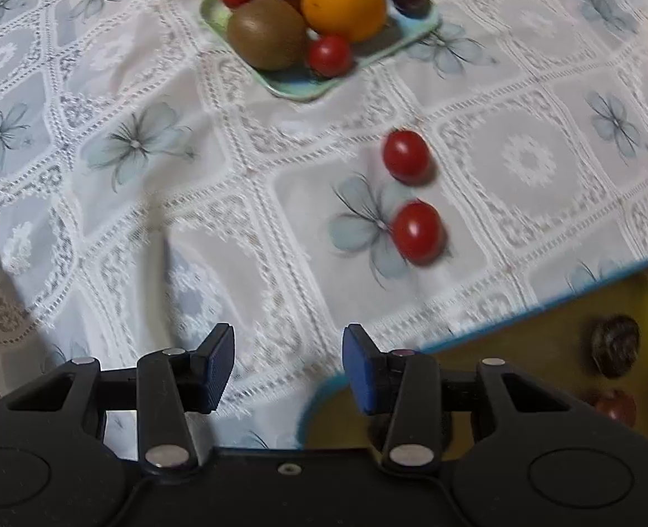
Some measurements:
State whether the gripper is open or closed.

The gripper is open.

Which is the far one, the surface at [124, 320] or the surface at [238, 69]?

The surface at [238, 69]

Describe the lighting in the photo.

Dim, soft light with some shadows

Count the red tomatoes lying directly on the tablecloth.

There are two red tomatoes lying directly on the tablecloth.

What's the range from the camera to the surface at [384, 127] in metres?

About 0.288 m

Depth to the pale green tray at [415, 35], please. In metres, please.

About 0.311 m

